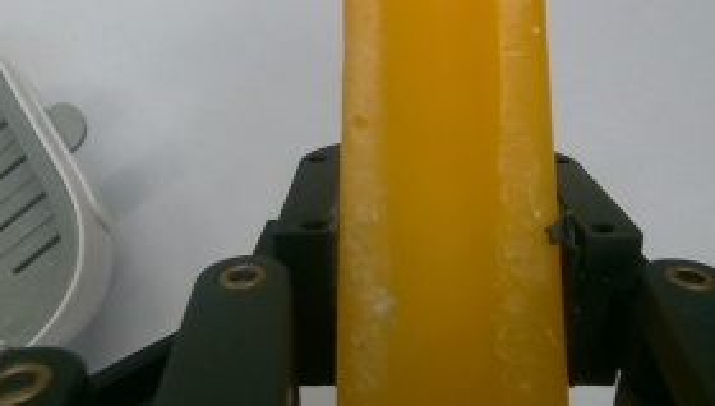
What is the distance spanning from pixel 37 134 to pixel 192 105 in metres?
0.075

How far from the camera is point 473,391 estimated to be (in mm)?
74

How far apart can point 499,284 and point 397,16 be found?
0.145 ft

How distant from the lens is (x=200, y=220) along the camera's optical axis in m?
0.236

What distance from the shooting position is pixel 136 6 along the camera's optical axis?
27.2 centimetres

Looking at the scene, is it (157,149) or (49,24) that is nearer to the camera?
(157,149)

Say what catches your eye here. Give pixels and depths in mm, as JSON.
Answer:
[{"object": "orange soap bar", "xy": [445, 205], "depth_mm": 80}]

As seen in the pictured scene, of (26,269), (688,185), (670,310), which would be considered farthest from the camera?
(688,185)

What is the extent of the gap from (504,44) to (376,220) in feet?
0.112

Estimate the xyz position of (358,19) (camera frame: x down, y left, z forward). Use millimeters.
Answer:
(-29, 0, 88)

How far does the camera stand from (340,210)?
8.4 centimetres

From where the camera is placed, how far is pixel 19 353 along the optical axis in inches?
2.55

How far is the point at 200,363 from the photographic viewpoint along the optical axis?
0.061 m

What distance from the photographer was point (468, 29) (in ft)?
0.280

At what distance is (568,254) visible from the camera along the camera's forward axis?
7.9 centimetres

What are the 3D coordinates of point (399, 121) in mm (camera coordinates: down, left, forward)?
(-12, -7, 83)

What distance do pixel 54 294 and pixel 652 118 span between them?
0.252 metres

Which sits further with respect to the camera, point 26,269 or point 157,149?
point 157,149
